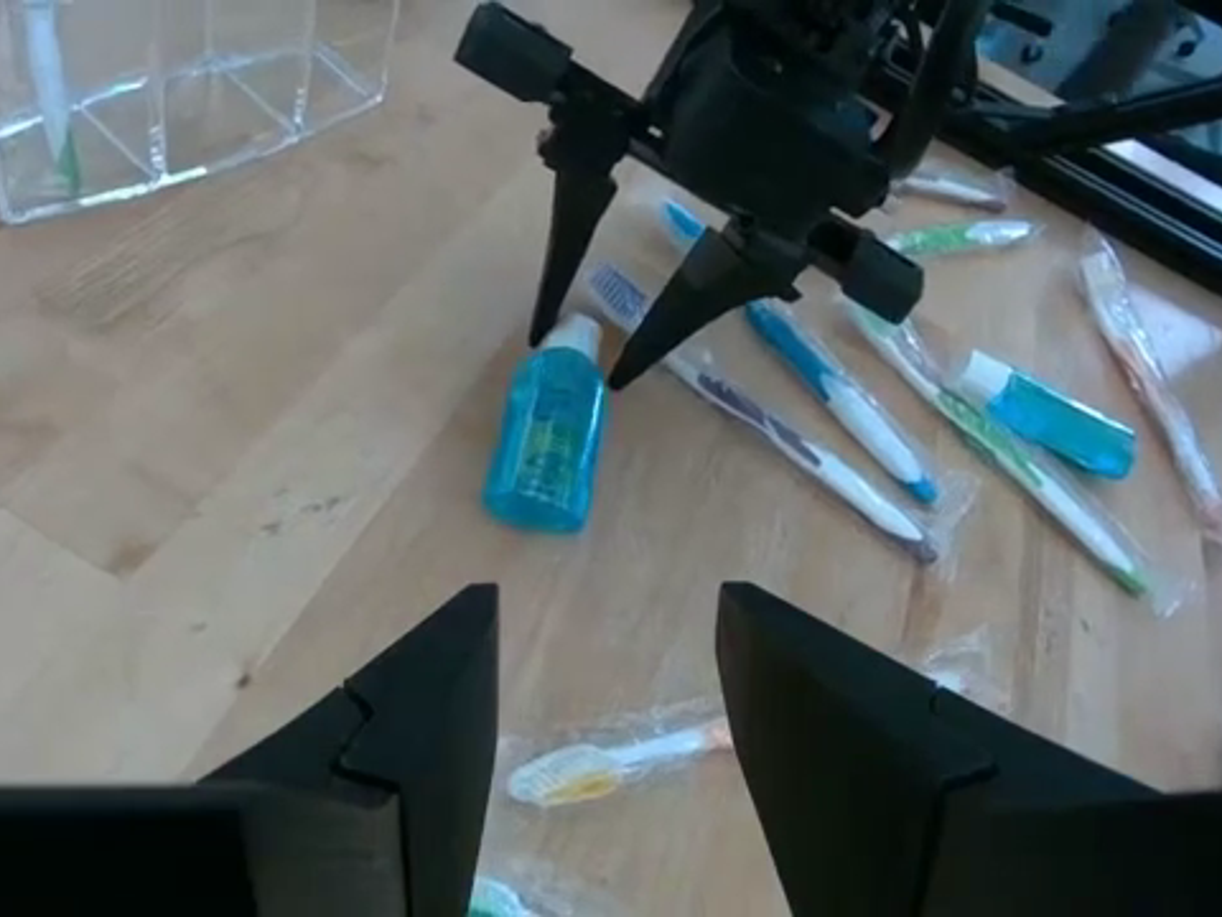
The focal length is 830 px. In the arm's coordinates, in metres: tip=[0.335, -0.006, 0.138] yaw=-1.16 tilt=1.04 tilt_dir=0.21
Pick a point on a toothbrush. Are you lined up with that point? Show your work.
Toothbrush: pixel (581, 773)
Where the gripper would land if it went straight down: (397, 850)
Offset right in the picture ≈ 0.049 m
Offset up in the picture ≈ 0.022 m
Picture right, in the arm's axes = (cos(yaw), sin(yaw)) = (cos(-1.16), sin(-1.16)) = (0.399, -0.917)
Picture up, in the arm's axes = (-sin(yaw), cos(yaw)) = (0.917, 0.399)
Move = offset right × picture right + offset up × picture up = 0.049 × (0.399, -0.917) + 0.022 × (0.917, 0.399) = (0.040, -0.036) m
Goal = tip + move = (0.335, -0.006) + (0.040, -0.036) = (0.375, -0.042) m
Length of the move = √(0.040² + (-0.036)²) = 0.054 m
Lined up (within 0.02 m)? 0.054 ≥ 0.02, so no
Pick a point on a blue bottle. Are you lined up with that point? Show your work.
Blue bottle: pixel (540, 472)
Where the gripper would land if it went straight down: (397, 850)
Offset right in the picture ≈ 0.031 m
Offset up in the picture ≈ 0.112 m
Picture right, in the arm's axes = (cos(yaw), sin(yaw)) = (cos(-1.16), sin(-1.16)) = (0.399, -0.917)
Picture up, in the arm's axes = (-sin(yaw), cos(yaw)) = (0.917, 0.399)
Move = offset right × picture right + offset up × picture up = 0.031 × (0.399, -0.917) + 0.112 × (0.917, 0.399) = (0.115, 0.016) m
Goal = tip + move = (0.335, -0.006) + (0.115, 0.016) = (0.450, 0.010) m
Length of the move = √(0.115² + 0.016²) = 0.116 m
Lined up (within 0.02 m)? 0.116 ≥ 0.02, so no
